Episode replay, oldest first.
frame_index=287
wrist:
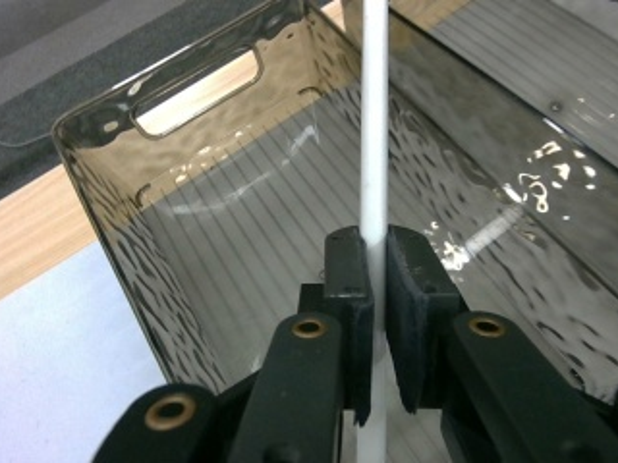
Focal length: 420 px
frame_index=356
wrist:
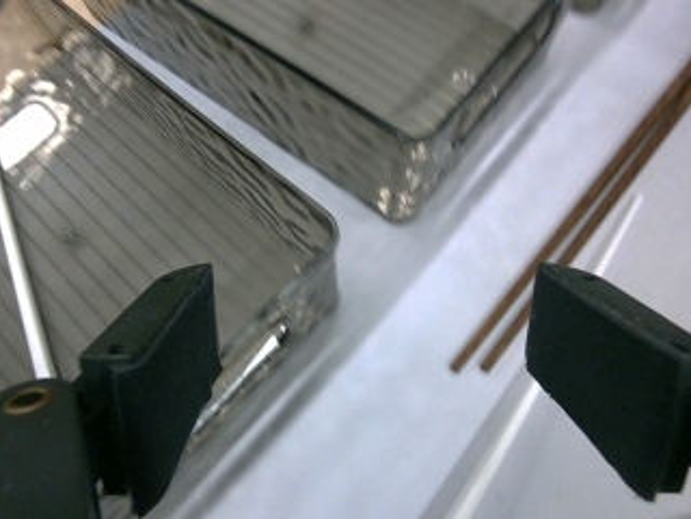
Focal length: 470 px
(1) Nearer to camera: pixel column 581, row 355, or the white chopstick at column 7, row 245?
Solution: pixel column 581, row 355
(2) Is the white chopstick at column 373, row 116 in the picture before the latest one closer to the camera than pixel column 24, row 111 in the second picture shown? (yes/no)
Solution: Yes.
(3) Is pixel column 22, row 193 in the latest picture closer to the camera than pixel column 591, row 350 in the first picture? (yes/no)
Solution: No.
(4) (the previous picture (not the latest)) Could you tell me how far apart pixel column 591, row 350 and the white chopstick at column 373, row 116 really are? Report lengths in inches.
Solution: 6.4
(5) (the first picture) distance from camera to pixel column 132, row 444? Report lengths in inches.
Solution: 2.0
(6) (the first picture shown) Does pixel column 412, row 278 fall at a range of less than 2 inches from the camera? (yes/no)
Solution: No.
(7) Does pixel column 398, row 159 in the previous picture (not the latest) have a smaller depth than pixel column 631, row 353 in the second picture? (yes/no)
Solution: No.
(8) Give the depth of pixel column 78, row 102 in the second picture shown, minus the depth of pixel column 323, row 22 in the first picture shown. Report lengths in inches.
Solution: 1.7
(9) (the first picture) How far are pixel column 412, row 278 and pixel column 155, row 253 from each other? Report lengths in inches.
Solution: 8.0
